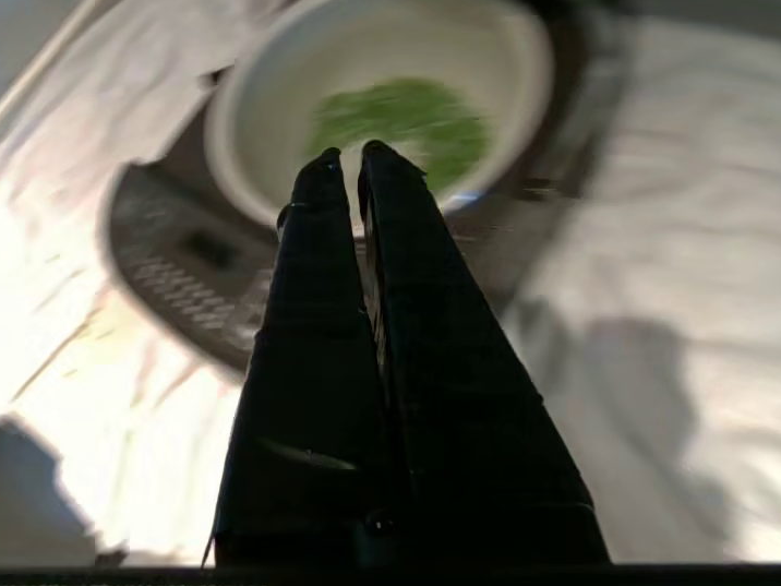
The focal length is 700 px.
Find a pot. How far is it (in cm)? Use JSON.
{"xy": [370, 80], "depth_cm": 58.0}
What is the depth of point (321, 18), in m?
0.550
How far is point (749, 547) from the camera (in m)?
0.406
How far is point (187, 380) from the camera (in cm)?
59.6
